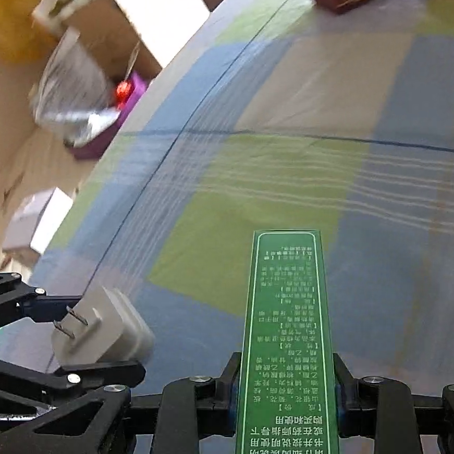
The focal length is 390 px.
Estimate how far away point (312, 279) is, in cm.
13.9
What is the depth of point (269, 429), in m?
0.096
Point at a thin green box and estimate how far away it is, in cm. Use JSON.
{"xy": [290, 347], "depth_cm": 11.7}
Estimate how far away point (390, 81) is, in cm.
32.7
